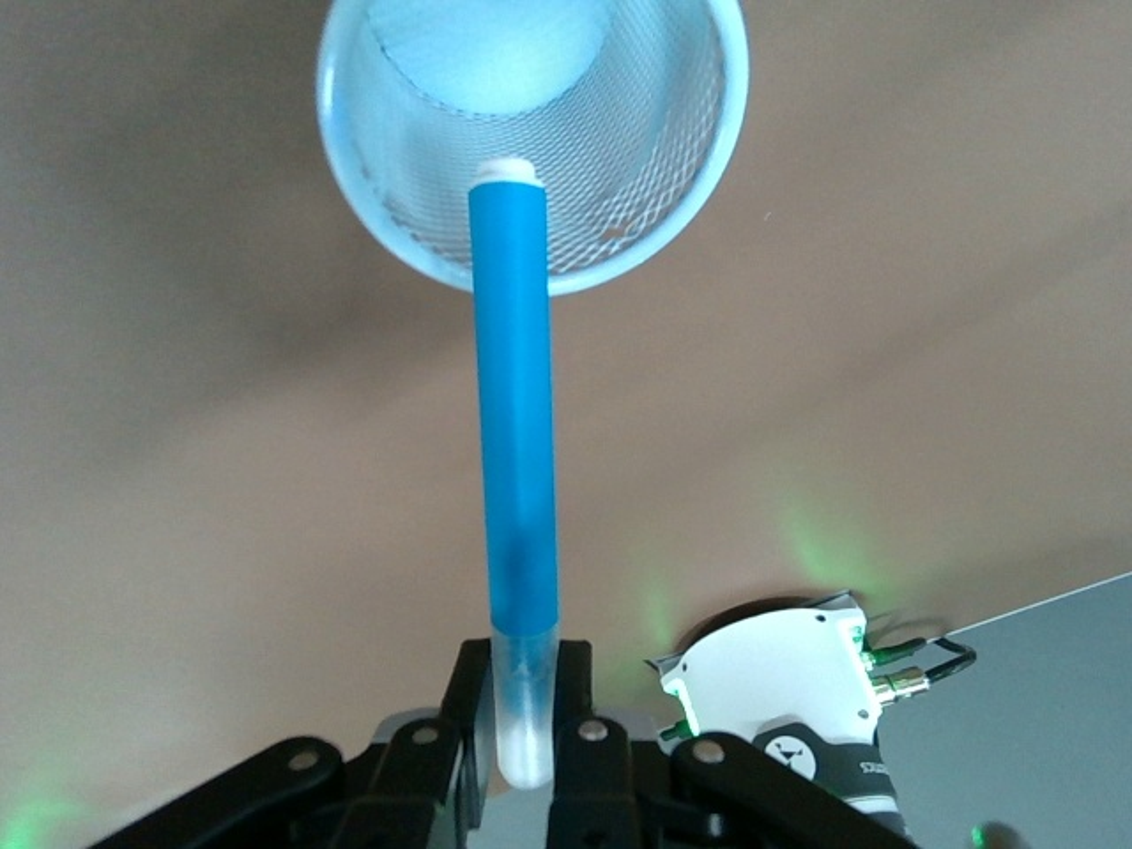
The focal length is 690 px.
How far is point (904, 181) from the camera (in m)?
0.284
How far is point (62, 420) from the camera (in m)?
0.300
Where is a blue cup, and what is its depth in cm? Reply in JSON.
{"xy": [681, 160], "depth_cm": 16.9}
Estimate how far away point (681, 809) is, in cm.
10.5
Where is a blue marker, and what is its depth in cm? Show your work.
Pixel: (515, 427)
Endpoints: (505, 159), (537, 785)
Size in the image = sqrt((537 - 505)^2 + (785 - 159)^2) = 627 px
Physical size ≈ 13.0 cm
Distance from the camera = focal length * physical size / size in the image = 690 * 13.0 / 627 = 14.3 cm
